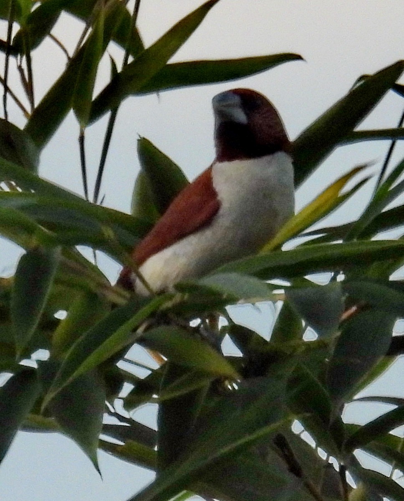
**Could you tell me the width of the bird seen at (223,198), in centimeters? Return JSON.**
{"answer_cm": 3.6}

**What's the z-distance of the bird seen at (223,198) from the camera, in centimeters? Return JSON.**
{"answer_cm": 54.6}

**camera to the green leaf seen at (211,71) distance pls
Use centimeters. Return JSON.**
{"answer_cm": 53.8}

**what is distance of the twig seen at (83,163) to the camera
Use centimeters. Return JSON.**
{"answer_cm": 52.6}

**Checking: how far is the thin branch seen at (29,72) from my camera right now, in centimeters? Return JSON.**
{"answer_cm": 54.0}

